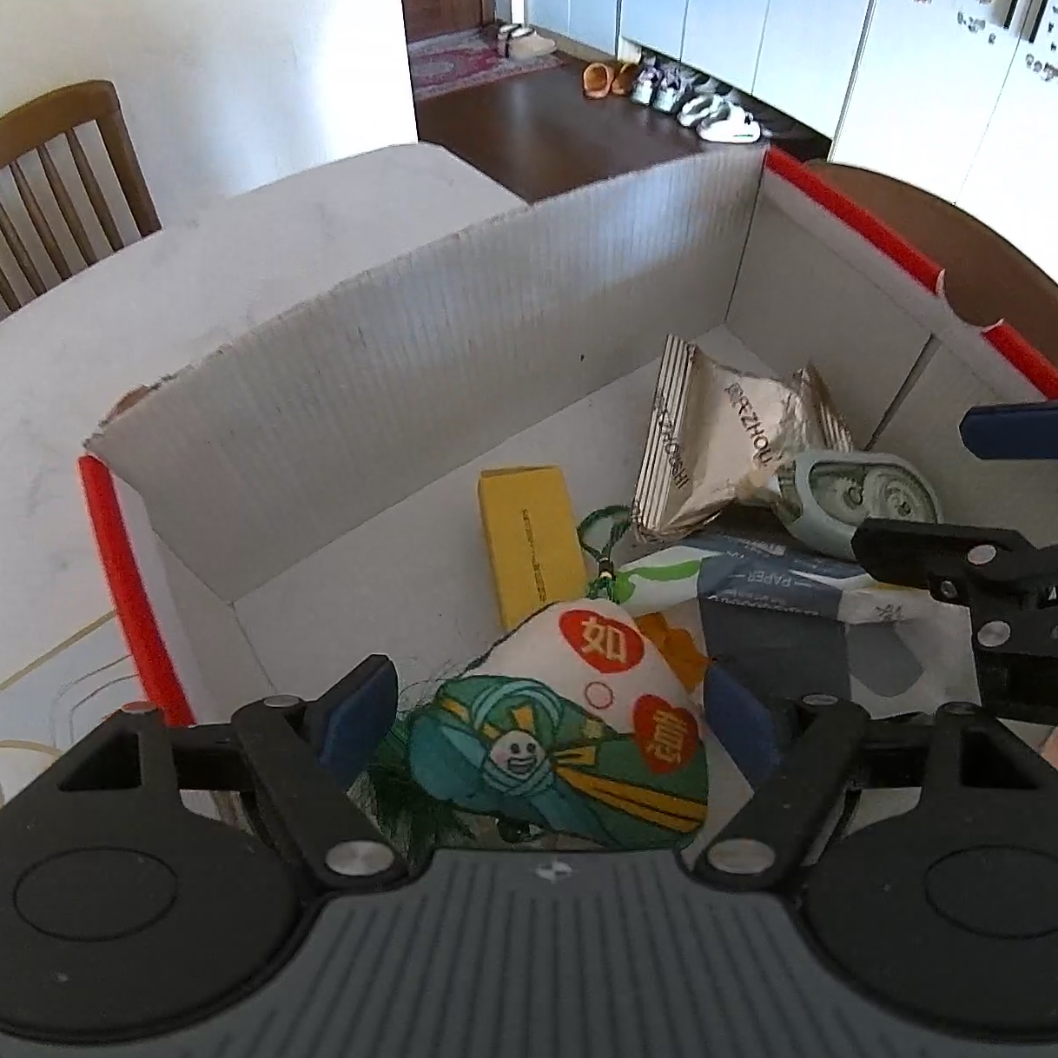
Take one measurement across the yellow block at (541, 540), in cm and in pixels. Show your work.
Real size ≈ 3.0 cm
Endpoints: (489, 551), (576, 534)
Apparent size = √((576 − 489)² + (551 − 534)²) = 89 px
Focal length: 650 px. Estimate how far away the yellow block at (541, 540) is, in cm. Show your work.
Distance from the camera = focal length × real size / apparent size = 650 × 3.0 / 89 = 21.9 cm
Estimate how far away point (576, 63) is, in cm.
216.9
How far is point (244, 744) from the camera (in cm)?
8.4
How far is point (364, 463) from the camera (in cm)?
23.7
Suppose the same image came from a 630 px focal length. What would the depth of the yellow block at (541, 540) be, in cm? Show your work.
Distance from the camera = focal length × real size / apparent size = 630 × 3.0 / 89 = 21.2 cm
